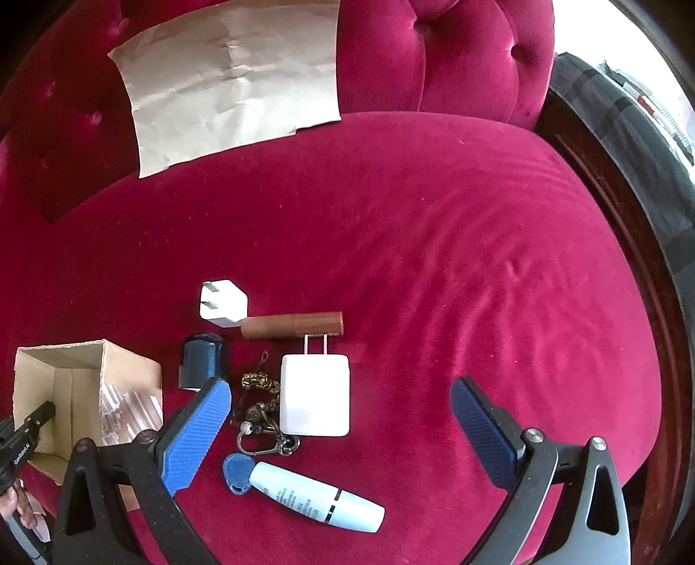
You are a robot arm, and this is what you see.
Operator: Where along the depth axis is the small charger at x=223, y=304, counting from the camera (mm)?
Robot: 170
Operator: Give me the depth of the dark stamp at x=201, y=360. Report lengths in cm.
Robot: 15.5
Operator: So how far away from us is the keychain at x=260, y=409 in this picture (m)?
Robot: 0.156
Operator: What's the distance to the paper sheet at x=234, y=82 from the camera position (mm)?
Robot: 246
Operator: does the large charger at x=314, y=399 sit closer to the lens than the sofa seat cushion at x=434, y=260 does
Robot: yes
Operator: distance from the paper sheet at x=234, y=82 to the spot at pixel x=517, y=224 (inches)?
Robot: 15.3
